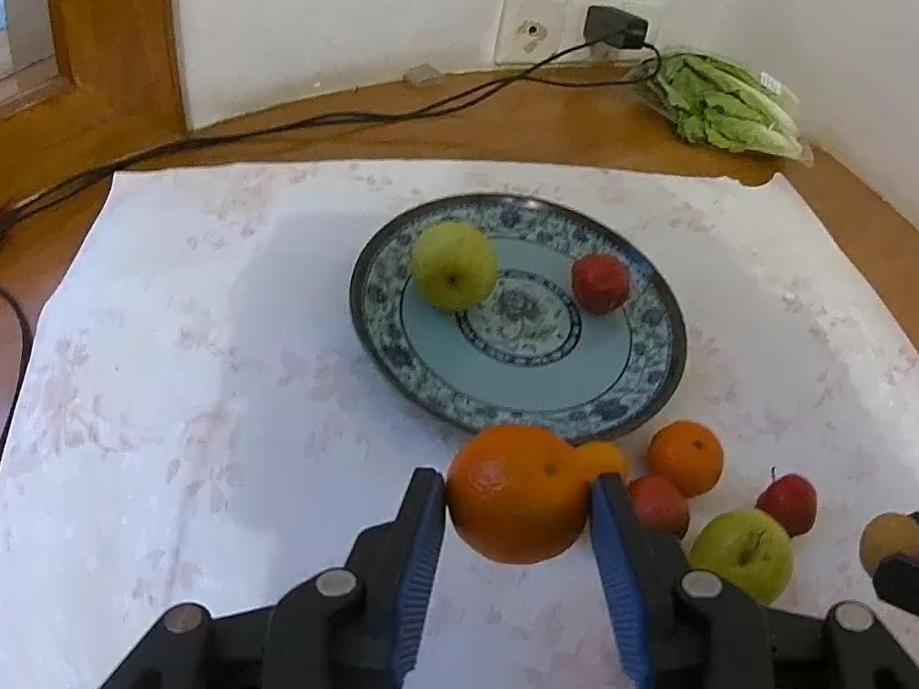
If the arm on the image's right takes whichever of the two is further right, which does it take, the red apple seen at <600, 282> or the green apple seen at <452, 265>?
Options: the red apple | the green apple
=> the red apple
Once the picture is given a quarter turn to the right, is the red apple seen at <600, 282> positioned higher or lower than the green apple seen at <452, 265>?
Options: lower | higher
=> lower
